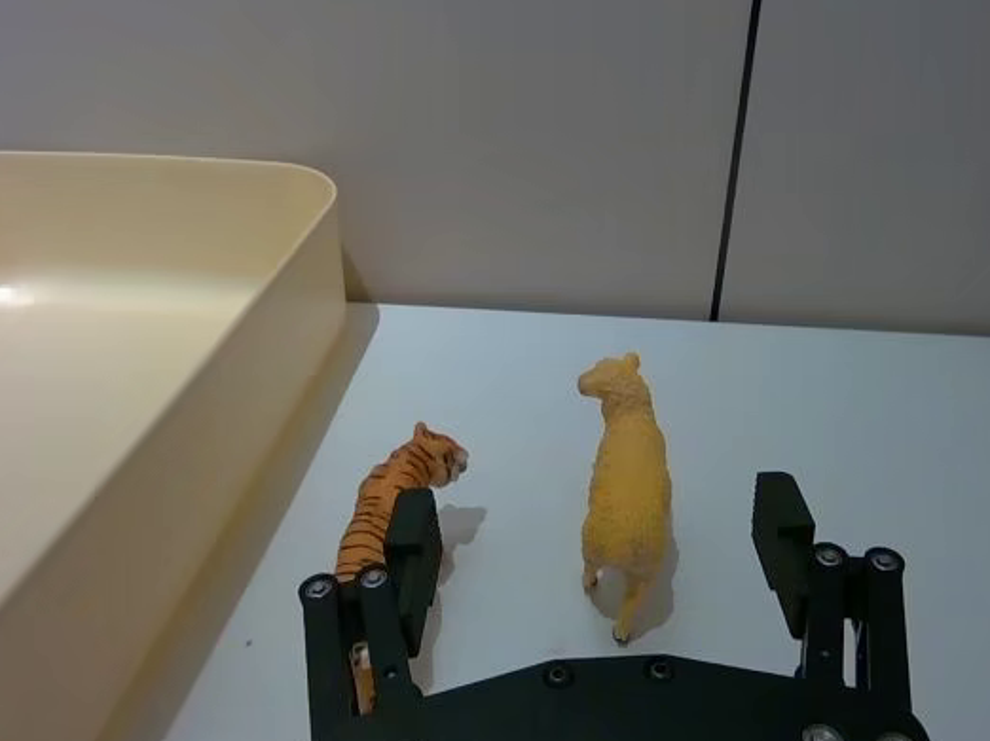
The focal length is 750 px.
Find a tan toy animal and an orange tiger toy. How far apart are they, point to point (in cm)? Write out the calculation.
Tan toy animal: pixel (624, 535), depth ~ 23.4 cm
Orange tiger toy: pixel (431, 459), depth ~ 26.1 cm
Gap in the image plane ~ 6.9 cm
Depth gap = 26.1 - 23.4 = 2.7 cm
Distance = sqrt(gap in the image plane**2 + depth gap**2) = sqrt(6.9**2 + 2.7**2) = 7.4 cm
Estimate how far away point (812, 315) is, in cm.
41.6
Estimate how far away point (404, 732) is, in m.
0.107
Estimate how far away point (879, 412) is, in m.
0.364
